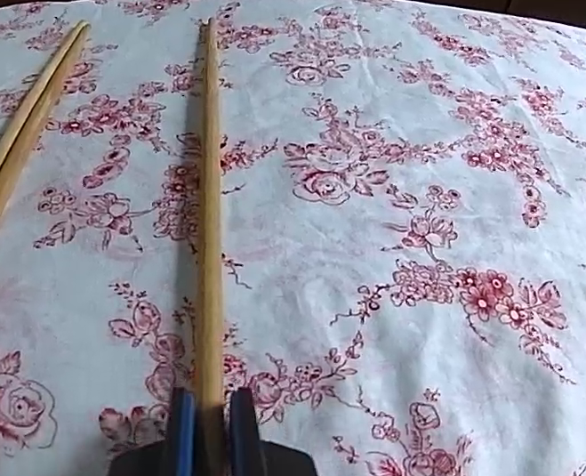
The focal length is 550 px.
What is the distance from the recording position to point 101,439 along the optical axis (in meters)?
0.12

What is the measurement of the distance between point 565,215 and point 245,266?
5.26 inches

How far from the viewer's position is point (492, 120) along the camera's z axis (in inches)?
9.65

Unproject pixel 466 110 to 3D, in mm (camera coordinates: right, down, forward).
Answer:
(83, -60, 246)

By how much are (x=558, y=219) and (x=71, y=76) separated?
218mm

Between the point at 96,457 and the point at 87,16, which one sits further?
the point at 87,16

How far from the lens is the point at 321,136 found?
0.704 ft

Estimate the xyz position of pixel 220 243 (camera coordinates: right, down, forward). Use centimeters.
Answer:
(-2.2, 0.2, 16.8)

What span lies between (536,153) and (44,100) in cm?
21.5

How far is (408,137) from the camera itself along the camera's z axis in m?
0.22

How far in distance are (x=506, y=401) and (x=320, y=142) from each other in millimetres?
119

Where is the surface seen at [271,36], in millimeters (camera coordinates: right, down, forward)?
(-9, -105, 272)

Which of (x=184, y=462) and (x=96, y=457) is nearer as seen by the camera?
(x=184, y=462)

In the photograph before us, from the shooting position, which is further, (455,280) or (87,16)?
(87,16)

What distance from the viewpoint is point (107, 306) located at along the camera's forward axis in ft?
0.48

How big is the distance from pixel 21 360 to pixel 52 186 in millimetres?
71

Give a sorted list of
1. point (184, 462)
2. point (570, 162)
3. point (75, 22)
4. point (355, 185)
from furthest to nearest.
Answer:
point (75, 22) → point (570, 162) → point (355, 185) → point (184, 462)

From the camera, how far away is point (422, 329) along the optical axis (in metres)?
0.15

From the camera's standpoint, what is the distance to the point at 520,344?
15.4 centimetres

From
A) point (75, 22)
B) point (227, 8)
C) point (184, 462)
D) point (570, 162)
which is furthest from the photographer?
point (227, 8)

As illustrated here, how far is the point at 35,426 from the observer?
0.386 feet

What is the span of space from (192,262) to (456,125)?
140mm

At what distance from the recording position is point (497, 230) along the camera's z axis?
191mm
